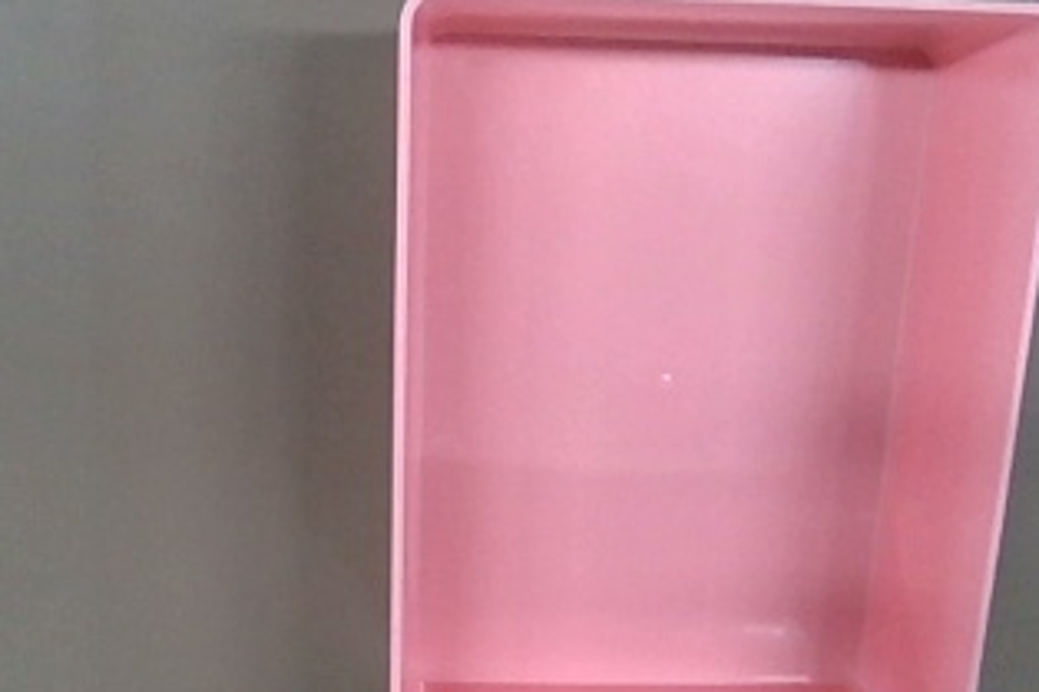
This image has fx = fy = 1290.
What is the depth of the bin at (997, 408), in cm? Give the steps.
Real span ≈ 25.6 cm
Edges: (396, 396), (1022, 405)
Apparent span = sqrt((1022 - 396)^2 + (405 - 396)^2) = 626 px
Distance = focal length * real span / apparent span = 1290 * 25.6 / 626 = 52.8 cm
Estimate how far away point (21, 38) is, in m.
0.531
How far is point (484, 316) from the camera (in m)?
0.571
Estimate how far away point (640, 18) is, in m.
0.486
